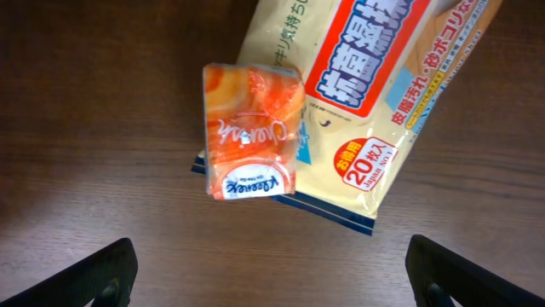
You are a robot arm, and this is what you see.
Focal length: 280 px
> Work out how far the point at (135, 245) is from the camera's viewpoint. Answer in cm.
~22.6 centimeters
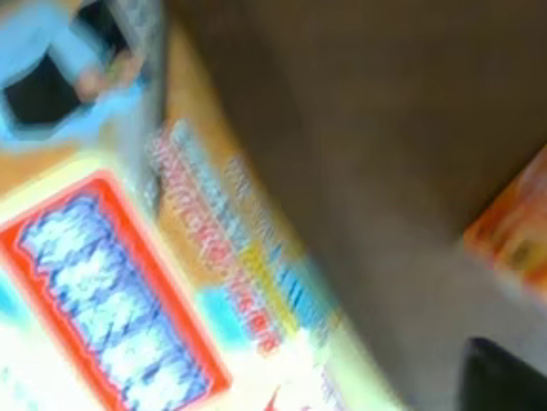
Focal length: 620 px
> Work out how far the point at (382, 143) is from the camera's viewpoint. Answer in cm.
~22.6 centimeters
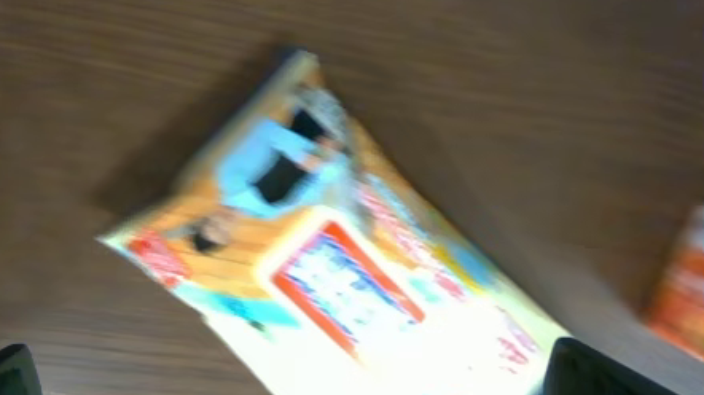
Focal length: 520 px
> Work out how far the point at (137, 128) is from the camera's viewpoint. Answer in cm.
~26.2 centimeters
